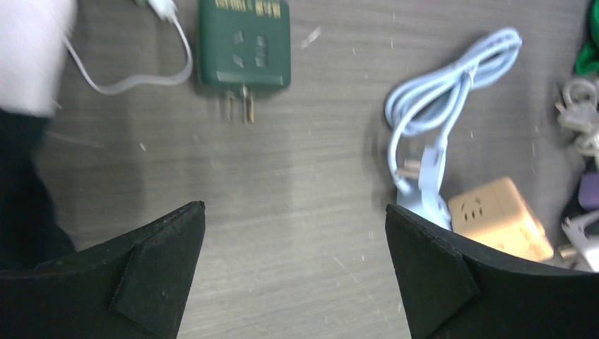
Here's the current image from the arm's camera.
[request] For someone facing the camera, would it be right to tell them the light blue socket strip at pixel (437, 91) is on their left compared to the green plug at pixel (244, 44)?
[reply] Yes.
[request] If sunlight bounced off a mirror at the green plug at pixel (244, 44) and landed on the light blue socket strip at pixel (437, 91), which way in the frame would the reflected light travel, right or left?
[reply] Right.
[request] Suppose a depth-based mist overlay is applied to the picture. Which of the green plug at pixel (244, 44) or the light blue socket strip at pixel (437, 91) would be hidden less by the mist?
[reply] The green plug.
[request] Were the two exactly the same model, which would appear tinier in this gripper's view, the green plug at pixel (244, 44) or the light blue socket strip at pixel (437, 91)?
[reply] The light blue socket strip.
